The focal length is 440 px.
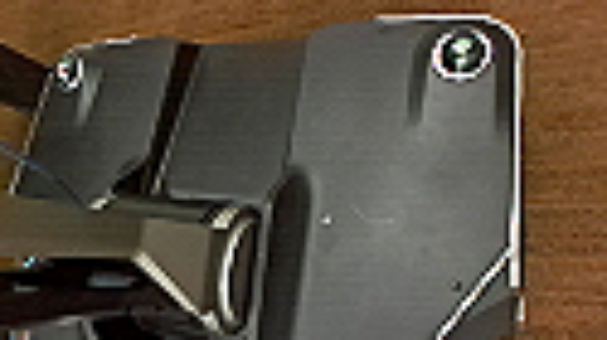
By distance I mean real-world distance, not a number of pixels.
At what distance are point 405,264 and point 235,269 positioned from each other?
6.29 inches

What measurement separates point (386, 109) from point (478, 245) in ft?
0.539

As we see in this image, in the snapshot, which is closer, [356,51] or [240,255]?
[240,255]

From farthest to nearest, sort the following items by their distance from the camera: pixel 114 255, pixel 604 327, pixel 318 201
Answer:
1. pixel 604 327
2. pixel 318 201
3. pixel 114 255

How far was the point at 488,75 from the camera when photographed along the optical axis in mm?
447

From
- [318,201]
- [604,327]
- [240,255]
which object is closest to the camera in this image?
[240,255]

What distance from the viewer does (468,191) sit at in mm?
425

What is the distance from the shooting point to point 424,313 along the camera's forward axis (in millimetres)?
401

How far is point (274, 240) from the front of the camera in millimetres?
435

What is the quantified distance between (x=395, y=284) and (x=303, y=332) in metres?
0.100

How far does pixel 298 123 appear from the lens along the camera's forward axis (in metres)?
0.491

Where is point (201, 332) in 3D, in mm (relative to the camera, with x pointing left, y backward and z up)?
(110, -467, -176)

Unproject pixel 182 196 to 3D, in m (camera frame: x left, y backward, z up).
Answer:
(0.154, -0.548, -0.034)

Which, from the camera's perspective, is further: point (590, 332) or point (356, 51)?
point (590, 332)

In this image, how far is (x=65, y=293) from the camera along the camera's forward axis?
28.3 cm

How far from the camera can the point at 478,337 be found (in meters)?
0.421

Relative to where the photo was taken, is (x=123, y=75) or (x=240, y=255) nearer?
(x=240, y=255)

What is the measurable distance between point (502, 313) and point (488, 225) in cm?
8.4

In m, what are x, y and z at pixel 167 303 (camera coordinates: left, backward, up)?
(0.110, -0.349, -0.108)

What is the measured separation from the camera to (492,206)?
415 millimetres

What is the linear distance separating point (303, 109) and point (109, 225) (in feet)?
0.879

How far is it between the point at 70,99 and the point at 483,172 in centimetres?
55.8

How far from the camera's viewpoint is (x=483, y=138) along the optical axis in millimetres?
436
